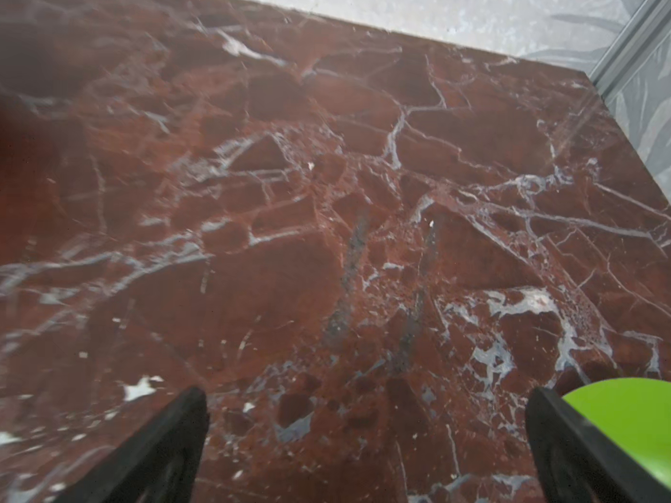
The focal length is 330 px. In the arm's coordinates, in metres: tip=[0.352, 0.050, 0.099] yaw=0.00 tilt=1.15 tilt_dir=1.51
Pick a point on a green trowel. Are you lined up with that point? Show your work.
Green trowel: at (653, 425)
Going straight down, the gripper lands at: (335, 441)
Error right in the picture ~ 0.167 m
Error up in the picture ~ 0.006 m
Picture right, in the arm's axes = (cos(yaw), sin(yaw)) = (cos(0.00), sin(0.00)) = (1.000, 0.000)
Picture up, in the arm's axes = (-sin(yaw), cos(yaw)) = (0.000, 1.000)
Move = error right * picture right + error up * picture up = 0.167 * (1.000, 0.000) + 0.006 * (0.000, 1.000) = (0.167, 0.006) m
Target = tip + move = (0.352, 0.050) + (0.167, 0.006) = (0.519, 0.056) m
Distance to move = sqrt(0.167**2 + 0.006**2) = 0.167 m
Lined up (within 0.02 m)? 0.167 >= 0.02, so no
